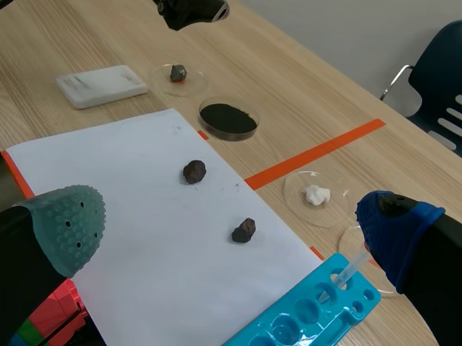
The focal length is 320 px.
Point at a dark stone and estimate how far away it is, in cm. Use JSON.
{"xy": [194, 171], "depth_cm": 36.2}
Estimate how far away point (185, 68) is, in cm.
49.4
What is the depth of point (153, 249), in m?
0.306
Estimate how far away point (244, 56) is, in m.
0.609
